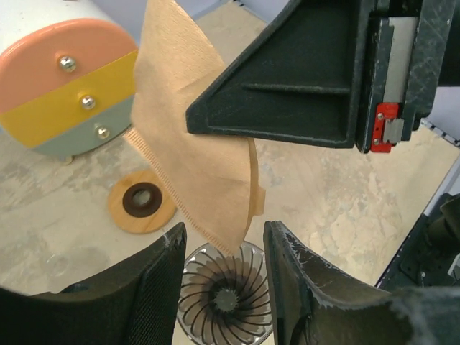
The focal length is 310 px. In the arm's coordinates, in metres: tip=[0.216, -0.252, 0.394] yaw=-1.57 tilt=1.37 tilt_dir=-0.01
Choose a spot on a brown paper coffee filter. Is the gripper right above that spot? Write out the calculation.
Brown paper coffee filter: at (203, 164)
Going straight down, the gripper lands at: (223, 305)
Error right in the image ≈ -0.016 m
Error up in the image ≈ 0.035 m
Image right, in the arm's axes = (cos(yaw), sin(yaw)) = (cos(-1.57), sin(-1.57)) = (0.001, -1.000)
Image up, in the arm's axes = (-sin(yaw), cos(yaw)) = (1.000, 0.001)
Move = error right × image right + error up × image up = -0.016 × (0.001, -1.000) + 0.035 × (1.000, 0.001) = (0.035, 0.016) m
Target = tip + move = (0.216, -0.252) + (0.035, 0.016) = (0.251, -0.236) m
Distance to move = √(0.035² + 0.016²) = 0.038 m
Lined up (within 0.02 m)? 0.038 ≥ 0.02, so no
